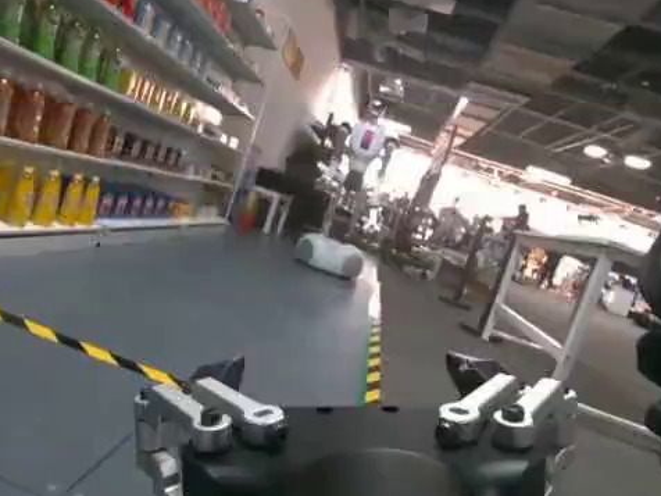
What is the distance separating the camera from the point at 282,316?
2276 mm

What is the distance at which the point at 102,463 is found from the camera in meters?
0.825

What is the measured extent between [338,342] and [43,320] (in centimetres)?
117.4

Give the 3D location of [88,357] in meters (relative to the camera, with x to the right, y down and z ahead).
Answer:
(-0.656, 0.297, 1.228)

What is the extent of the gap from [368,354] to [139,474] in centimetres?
131.3

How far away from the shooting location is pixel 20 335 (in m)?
1.233

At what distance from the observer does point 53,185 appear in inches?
80.07

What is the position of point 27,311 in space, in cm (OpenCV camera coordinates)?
(-94.0, 19.8, 140.3)

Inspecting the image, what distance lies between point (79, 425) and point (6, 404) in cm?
15.5

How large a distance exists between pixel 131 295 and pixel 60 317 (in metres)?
0.438

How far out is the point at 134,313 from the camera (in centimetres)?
167.8

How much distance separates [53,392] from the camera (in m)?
1.011

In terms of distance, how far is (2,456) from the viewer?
769 millimetres

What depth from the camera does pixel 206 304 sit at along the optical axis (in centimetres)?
207.9

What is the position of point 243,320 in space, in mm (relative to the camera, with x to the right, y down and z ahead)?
(-379, 315, 2001)

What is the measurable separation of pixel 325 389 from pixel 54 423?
79.0cm

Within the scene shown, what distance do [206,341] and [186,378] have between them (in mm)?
342

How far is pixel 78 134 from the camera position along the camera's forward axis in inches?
82.74
